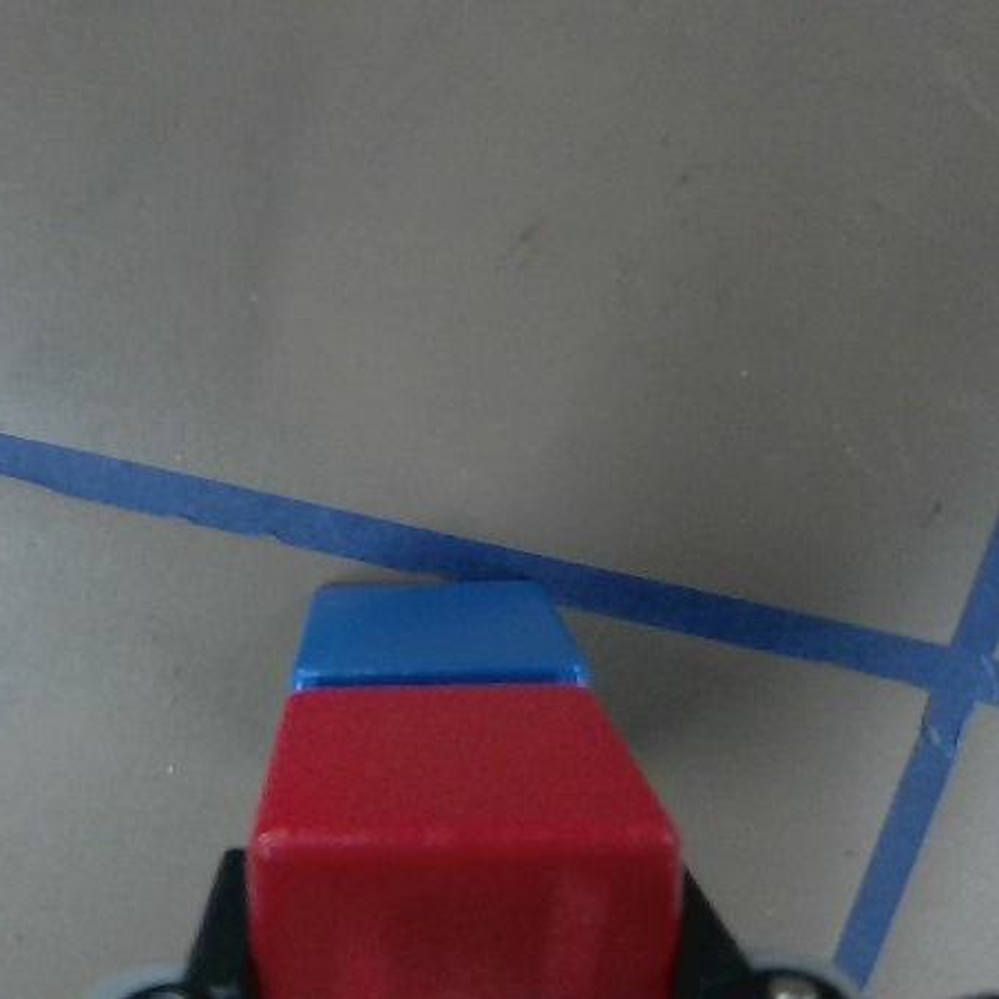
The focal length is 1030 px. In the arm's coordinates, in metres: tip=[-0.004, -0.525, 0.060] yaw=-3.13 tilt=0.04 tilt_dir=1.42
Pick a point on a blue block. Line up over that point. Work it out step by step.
Blue block: at (436, 637)
Going straight down, the gripper lands at: (444, 900)
Gap right in the picture ≈ 0.000 m
Gap up in the picture ≈ 0.036 m
Picture right, in the arm's axes = (cos(yaw), sin(yaw)) = (cos(-3.13), sin(-3.13)) = (-1.000, -0.012)
Picture up, in the arm's axes = (-sin(yaw), cos(yaw)) = (0.012, -1.000)
Move = gap right × picture right + gap up × picture up = 0.000 × (-1.000, -0.012) + 0.036 × (0.012, -1.000) = (0.000, -0.036) m
Target = tip + move = (-0.004, -0.525) + (0.000, -0.036) = (-0.004, -0.561) m
Length of the move = √(0.000² + (-0.036)²) = 0.036 m
Lined up to begin with (within 0.02 m)? 0.036 ≥ 0.02, so no
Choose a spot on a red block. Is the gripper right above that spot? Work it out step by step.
Red block: at (463, 849)
Going straight down, the gripper lands at: (444, 900)
Gap right in the picture ≈ 0.000 m
Gap up in the picture ≈ 0.024 m
Picture right, in the arm's axes = (cos(yaw), sin(yaw)) = (cos(-3.13), sin(-3.13)) = (-1.000, -0.012)
Picture up, in the arm's axes = (-sin(yaw), cos(yaw)) = (0.012, -1.000)
Move = gap right × picture right + gap up × picture up = 0.000 × (-1.000, -0.012) + 0.024 × (0.012, -1.000) = (0.000, -0.024) m
Target = tip + move = (-0.004, -0.525) + (0.000, -0.024) = (-0.004, -0.549) m
Length of the move = √(0.000² + (-0.024)²) = 0.024 m
Lined up (within 0.02 m)? 0.024 ≥ 0.02, so no
